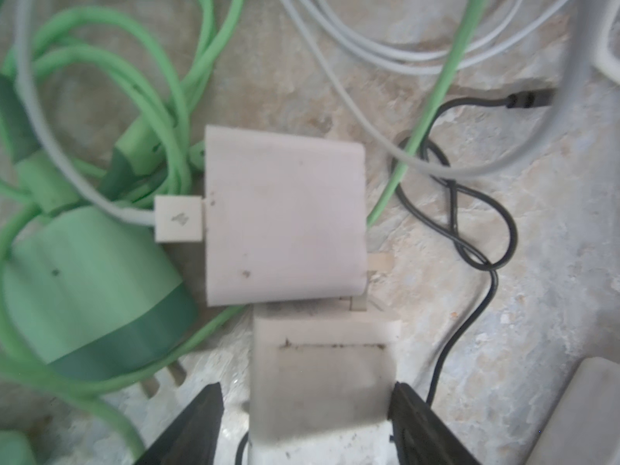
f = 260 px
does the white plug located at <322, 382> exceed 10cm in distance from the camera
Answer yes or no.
No
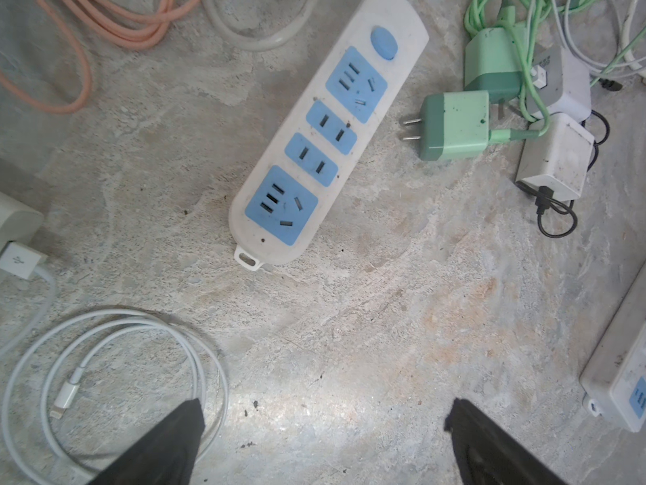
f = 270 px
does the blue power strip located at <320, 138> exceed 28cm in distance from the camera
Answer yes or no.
No
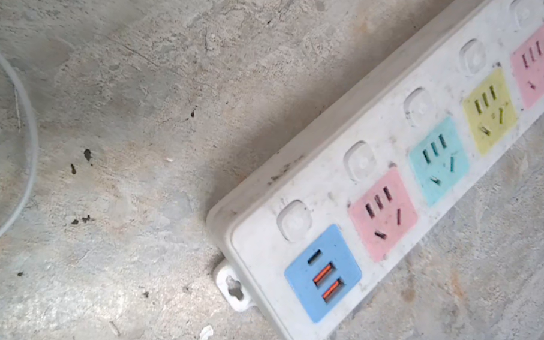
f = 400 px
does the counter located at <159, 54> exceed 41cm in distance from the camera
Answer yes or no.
No
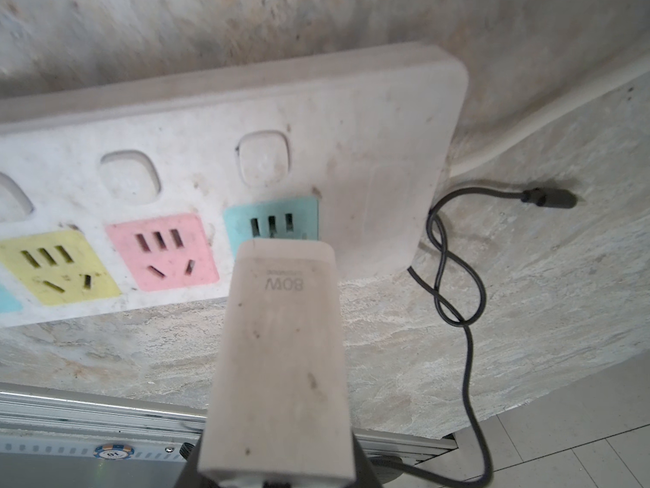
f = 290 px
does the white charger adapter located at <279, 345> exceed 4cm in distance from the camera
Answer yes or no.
Yes
